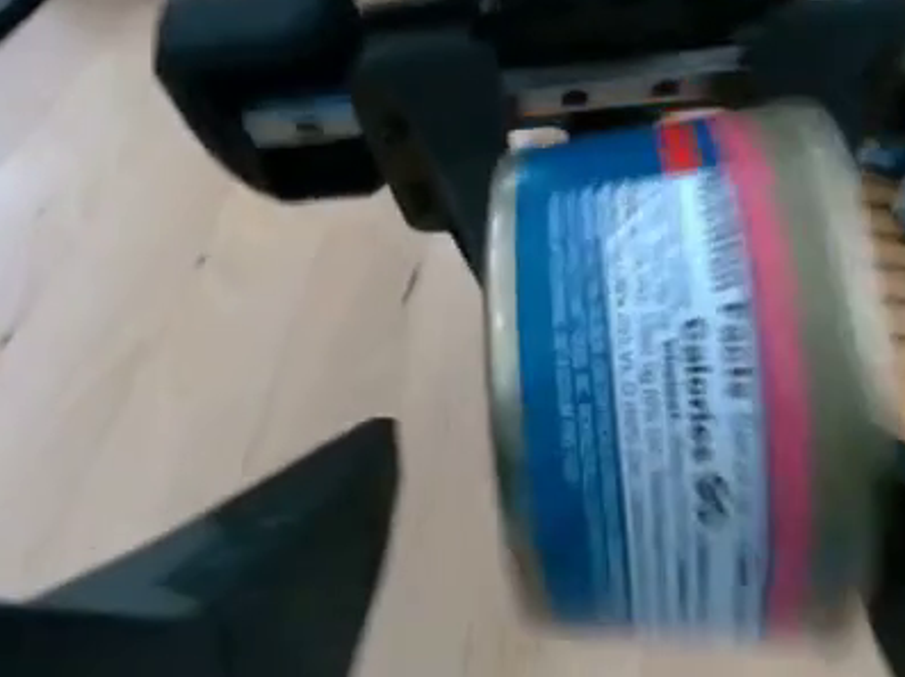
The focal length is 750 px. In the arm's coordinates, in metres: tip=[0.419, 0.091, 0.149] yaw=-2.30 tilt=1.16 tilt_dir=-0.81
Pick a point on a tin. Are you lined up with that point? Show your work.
Tin: at (682, 363)
Where the gripper would land, going straight down: (604, 467)
Gap right in the image ≈ 0.001 m
Gap up in the image ≈ -0.004 m
Image right, in the arm's axes = (cos(yaw), sin(yaw)) = (cos(-2.30), sin(-2.30)) = (-0.666, -0.746)
Image up, in the arm's axes = (-sin(yaw), cos(yaw)) = (0.746, -0.666)
Move = gap right * image right + gap up * image up = 0.001 * (-0.666, -0.746) + (-0.004) * (0.746, -0.666) = (-0.004, 0.002) m
Goal = tip + move = (0.419, 0.091) + (-0.004, 0.002) = (0.415, 0.093) m
Length of the move = sqrt((-0.004)^2 + 0.002^2) = 0.004 m
Lined up (within 0.02 m)? 0.004 < 0.02, so yes
